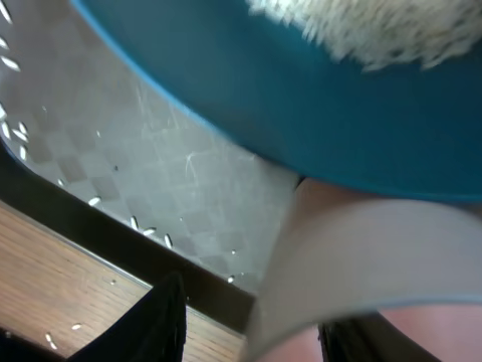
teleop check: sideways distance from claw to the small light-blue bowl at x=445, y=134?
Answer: Right by 5.8 centimeters.
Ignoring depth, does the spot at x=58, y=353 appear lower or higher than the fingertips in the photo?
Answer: Lower.
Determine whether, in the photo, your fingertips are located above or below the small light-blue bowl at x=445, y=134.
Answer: Below.
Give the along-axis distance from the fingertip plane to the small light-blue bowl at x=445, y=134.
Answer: 1.9 centimeters.
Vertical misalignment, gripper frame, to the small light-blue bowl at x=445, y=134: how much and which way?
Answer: Up by 4.4 centimeters.
